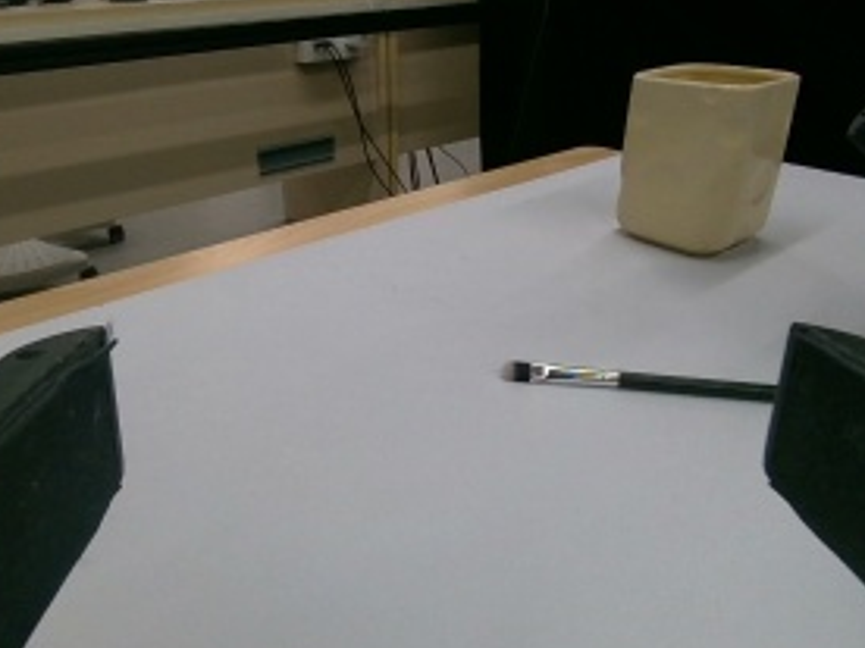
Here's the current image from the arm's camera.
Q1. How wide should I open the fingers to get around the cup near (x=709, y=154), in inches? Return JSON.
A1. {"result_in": 3.8}

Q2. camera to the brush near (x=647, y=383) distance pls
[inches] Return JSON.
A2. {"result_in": 12.4}

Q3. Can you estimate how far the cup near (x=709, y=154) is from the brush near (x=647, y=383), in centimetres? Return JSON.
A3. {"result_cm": 17.9}

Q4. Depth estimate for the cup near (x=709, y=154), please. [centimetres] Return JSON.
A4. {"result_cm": 41.1}

